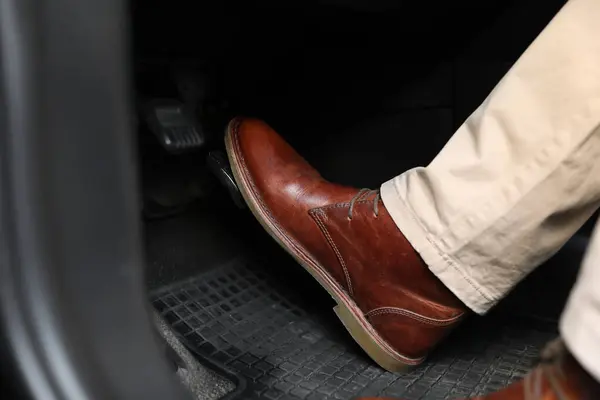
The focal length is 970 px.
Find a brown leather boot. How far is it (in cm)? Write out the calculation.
Position in the image: (345, 248)
Edge pixels: (229, 124), (435, 344)
Apparent span = √((435 − 229)² + (344 − 124)²) = 301 px
Physical span ≈ 27.8 cm
Depth = focal length × physical span ÷ apparent span = 970 × 27.8 ÷ 301 = 89.6 cm
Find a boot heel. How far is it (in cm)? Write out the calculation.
Position in the image: (369, 342)
Edge pixels: (334, 307), (406, 371)
Apparent span = √((406 − 334)² + (371 − 307)²) = 96 px
Physical span ≈ 8.9 cm
Depth = focal length × physical span ÷ apparent span = 970 × 8.9 ÷ 96 = 89.9 cm
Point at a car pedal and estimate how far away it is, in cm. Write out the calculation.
Position in the image: (174, 126)
Edge pixels: (147, 103), (200, 147)
Apparent span = √((200 − 147)² + (147 − 103)²) = 69 px
Physical span ≈ 7.0 cm
Depth = focal length × physical span ÷ apparent span = 970 × 7.0 ÷ 69 = 98.4 cm
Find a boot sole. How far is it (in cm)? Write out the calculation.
Position in the image: (319, 274)
Edge pixels: (225, 132), (397, 370)
Apparent span = √((397 − 225)² + (370 − 132)²) = 294 px
Physical span ≈ 27.5 cm
Depth = focal length × physical span ÷ apparent span = 970 × 27.5 ÷ 294 = 90.7 cm
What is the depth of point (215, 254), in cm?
102.9
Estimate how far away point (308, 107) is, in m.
1.128
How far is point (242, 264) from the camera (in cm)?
103.9
